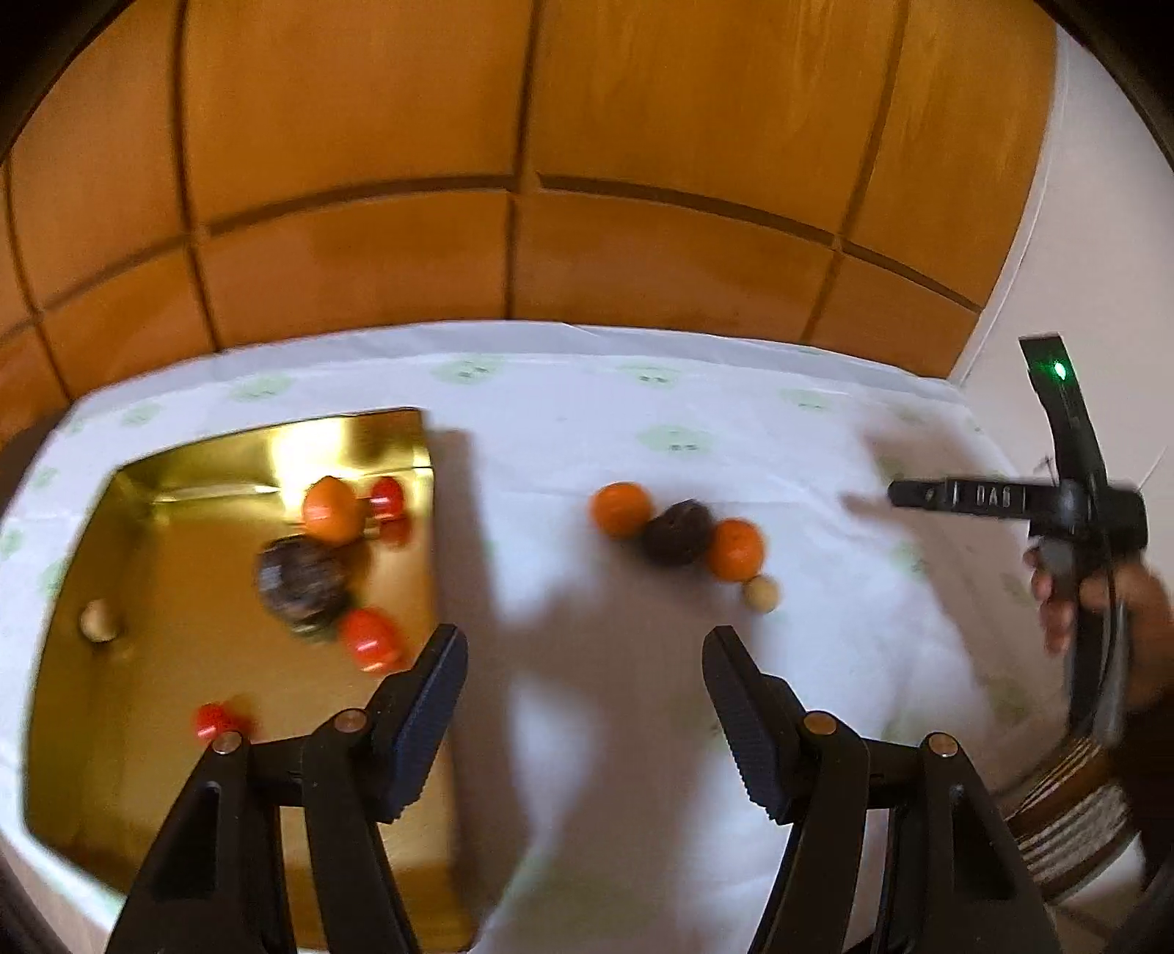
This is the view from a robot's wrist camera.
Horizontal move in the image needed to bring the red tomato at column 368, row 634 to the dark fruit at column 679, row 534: right.
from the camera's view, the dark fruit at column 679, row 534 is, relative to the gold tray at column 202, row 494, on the right.
